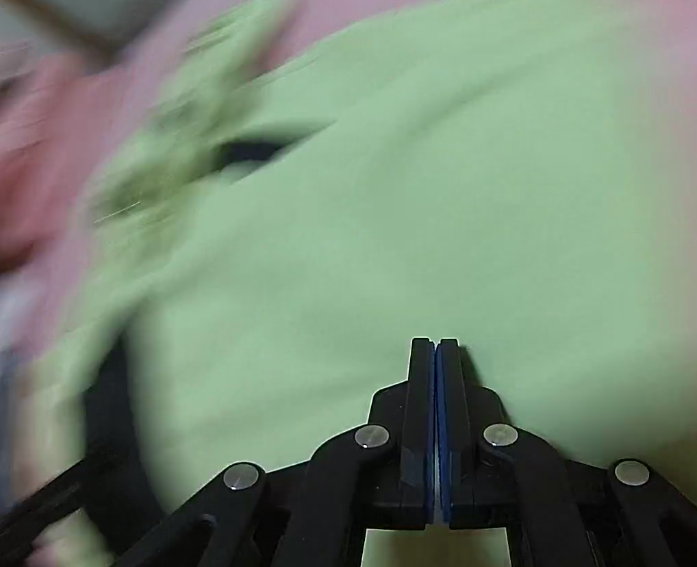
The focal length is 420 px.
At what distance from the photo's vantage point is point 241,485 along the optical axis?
0.227 ft

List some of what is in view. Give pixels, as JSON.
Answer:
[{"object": "green garment", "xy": [417, 191]}]

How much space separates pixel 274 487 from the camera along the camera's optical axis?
0.07m

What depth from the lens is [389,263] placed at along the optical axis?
0.398 ft

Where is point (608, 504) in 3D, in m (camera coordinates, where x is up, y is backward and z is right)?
(-0.040, -0.056, 0.042)

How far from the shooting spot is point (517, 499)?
0.196 feet

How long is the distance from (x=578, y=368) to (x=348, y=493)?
5.5cm

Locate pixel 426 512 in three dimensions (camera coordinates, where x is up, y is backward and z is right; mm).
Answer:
(-40, -65, 12)

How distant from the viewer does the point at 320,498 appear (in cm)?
6.3

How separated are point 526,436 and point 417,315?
4.8 centimetres

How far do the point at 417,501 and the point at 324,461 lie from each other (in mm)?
18

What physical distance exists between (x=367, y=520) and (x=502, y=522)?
24mm

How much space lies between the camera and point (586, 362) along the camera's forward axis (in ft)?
0.26

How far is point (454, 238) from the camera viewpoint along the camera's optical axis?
0.365ft

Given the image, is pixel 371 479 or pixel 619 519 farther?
pixel 371 479

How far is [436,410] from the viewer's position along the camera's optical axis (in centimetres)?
8.7

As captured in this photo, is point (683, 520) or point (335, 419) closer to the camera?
point (683, 520)

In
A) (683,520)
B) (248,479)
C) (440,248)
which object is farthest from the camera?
(440,248)
